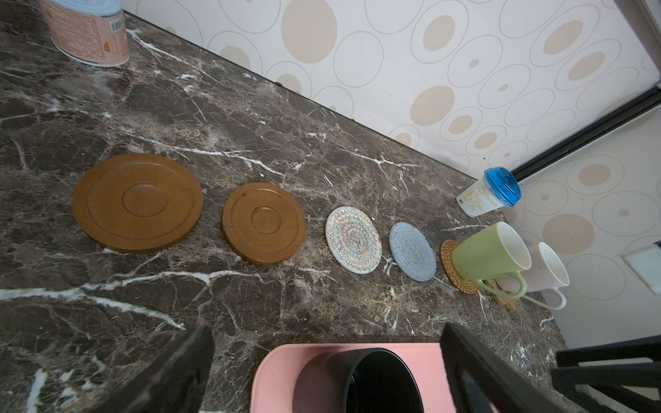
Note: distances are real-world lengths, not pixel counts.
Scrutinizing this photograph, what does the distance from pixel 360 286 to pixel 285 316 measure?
0.398 ft

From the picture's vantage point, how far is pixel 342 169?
443 millimetres

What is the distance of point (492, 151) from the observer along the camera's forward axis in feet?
2.31

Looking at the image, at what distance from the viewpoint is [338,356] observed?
8.45 inches

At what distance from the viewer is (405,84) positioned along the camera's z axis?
0.53 metres

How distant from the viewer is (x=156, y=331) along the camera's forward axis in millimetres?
209

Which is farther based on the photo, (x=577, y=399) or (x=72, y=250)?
(x=72, y=250)

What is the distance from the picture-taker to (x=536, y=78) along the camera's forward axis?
0.53 m

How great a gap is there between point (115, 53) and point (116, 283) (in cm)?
28.2

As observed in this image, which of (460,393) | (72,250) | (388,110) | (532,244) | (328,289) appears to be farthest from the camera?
(532,244)

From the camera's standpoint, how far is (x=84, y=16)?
0.847ft

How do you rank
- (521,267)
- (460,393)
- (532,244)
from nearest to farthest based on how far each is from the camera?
(460,393) → (521,267) → (532,244)

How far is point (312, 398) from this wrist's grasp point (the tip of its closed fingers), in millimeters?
152

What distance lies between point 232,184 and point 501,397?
31.6 cm

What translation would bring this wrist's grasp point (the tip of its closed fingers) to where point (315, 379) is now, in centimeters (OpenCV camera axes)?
(-1.1, 9.7, 11.6)

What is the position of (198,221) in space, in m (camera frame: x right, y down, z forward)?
(-0.150, 0.016, 0.270)

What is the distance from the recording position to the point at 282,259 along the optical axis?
28.9cm

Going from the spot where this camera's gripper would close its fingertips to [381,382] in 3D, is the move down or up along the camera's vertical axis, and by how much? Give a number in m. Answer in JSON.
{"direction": "down", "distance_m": 0.108}

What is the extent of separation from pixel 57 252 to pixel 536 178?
3.462 ft

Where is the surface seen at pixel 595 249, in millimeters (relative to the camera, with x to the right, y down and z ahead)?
(689, 102, 593)

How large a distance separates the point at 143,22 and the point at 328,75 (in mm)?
330

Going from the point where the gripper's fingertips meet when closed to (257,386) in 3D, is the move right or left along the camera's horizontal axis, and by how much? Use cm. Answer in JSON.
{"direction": "left", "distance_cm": 6.6}

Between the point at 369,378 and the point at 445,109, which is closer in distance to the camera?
the point at 369,378

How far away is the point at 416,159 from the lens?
2.006ft

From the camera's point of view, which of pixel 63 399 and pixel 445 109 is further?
pixel 445 109

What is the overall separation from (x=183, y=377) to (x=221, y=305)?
0.18m

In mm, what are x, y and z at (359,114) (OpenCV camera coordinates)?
(82, -218, 580)
